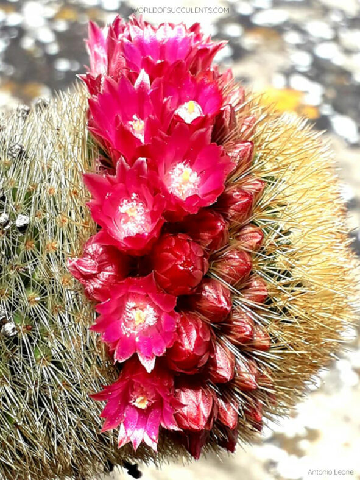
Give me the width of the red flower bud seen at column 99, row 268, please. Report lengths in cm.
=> 1.2cm
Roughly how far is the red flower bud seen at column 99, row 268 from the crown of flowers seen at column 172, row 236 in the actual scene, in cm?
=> 1.6cm
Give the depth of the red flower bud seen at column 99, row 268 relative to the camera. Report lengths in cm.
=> 19.5cm
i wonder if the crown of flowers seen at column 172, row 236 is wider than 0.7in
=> Yes
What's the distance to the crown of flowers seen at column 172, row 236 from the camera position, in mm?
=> 194mm
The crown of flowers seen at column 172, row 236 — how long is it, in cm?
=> 9.0cm
